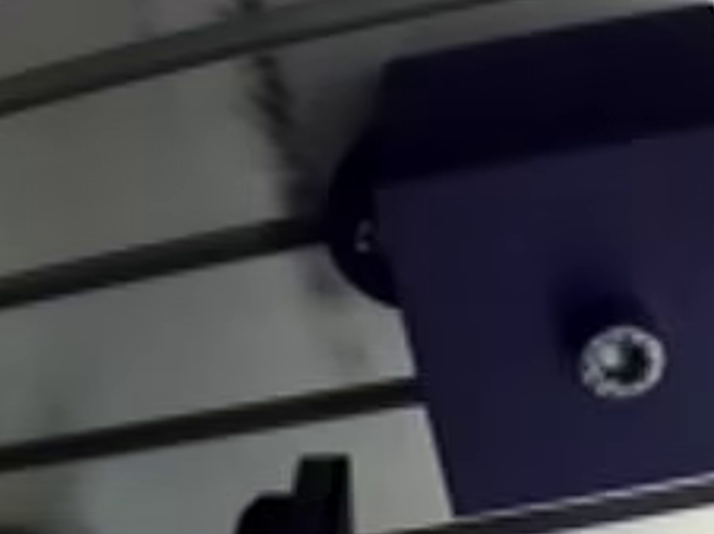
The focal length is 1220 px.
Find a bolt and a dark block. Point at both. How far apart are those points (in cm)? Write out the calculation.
Bolt: pixel (614, 358), depth ≈ 22.1 cm
Dark block: pixel (592, 210), depth ≈ 20.8 cm
Offset across the image ≈ 2.6 cm
Depth offset = 22.1 - 20.8 = 1.3 cm
Distance = √(offset across the image² + depth offset²) = √(2.6² + 1.3²) = 2.9 cm
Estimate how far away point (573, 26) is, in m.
0.261
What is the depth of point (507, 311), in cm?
21.8
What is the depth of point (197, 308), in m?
0.300
